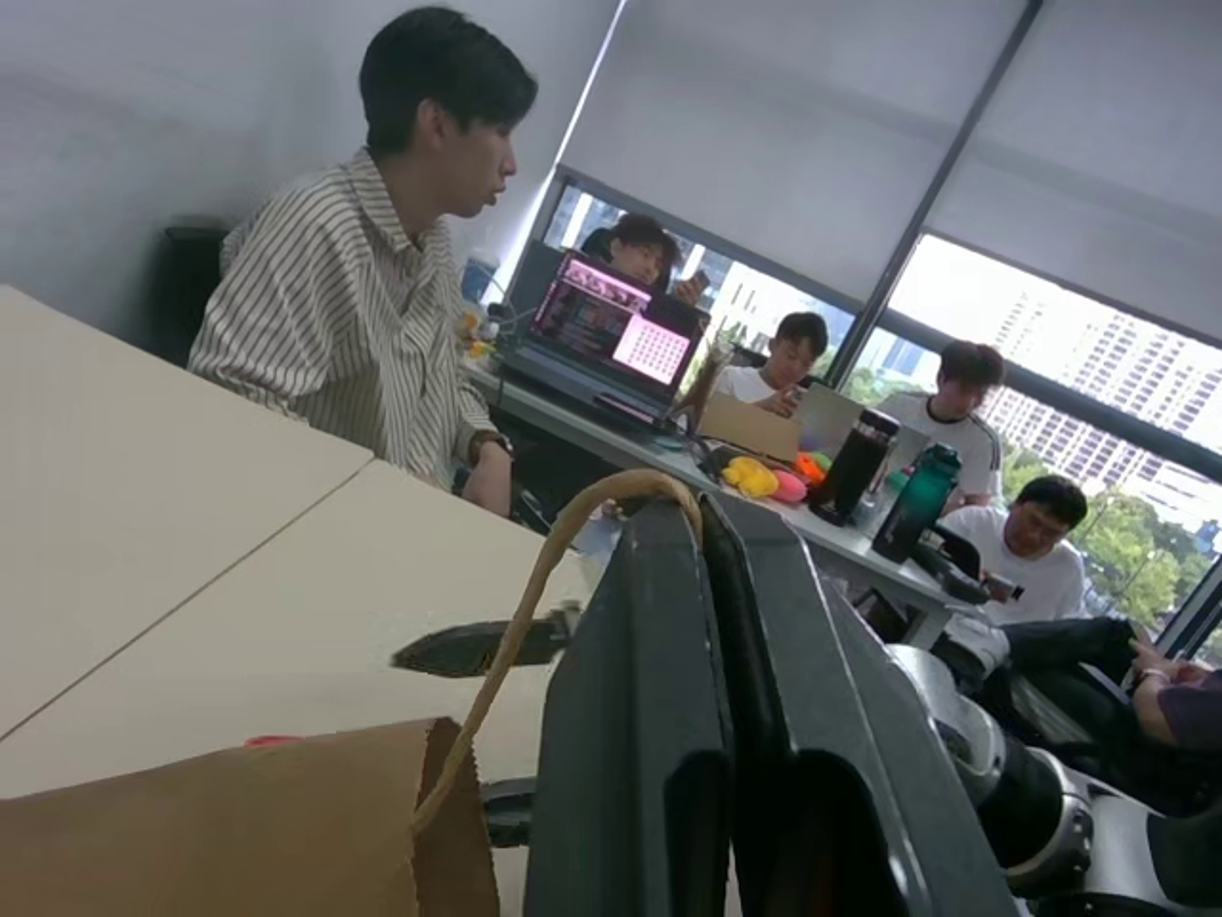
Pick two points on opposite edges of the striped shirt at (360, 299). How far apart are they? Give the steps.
Actual size ≈ 32.7 cm
Opposite edges: (228, 238), (461, 346)
Apparent size = √((461 − 228)² + (346 − 238)²) = 257 px
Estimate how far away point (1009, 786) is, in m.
0.32
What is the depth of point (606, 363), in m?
1.40
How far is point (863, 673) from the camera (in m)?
0.07
